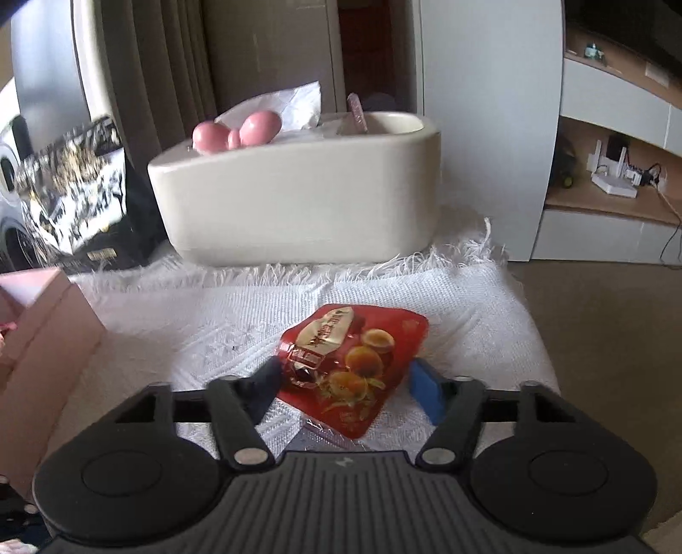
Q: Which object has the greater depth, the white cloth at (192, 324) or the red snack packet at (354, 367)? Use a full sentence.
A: From the camera's viewpoint, the farther of the white cloth at (192, 324) and the red snack packet at (354, 367) is the white cloth.
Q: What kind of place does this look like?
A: It looks like an indoor room in a home, with cabinets and shelves in the background.
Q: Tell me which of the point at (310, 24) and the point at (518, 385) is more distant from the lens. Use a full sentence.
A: Checking the point at (310, 24) against the point at (518, 385), the farther from the camera turns out to be the point at (310, 24).
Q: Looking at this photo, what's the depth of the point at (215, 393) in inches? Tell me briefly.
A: The scene depth at the point at (215, 393) is 3.2 in.
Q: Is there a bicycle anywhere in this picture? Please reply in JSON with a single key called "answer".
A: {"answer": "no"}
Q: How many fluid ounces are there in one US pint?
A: There are 16 US fluid ounces in one US pint.
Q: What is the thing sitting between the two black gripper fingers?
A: It is a shiny red packet with pictures of round, golden-brown food on it.
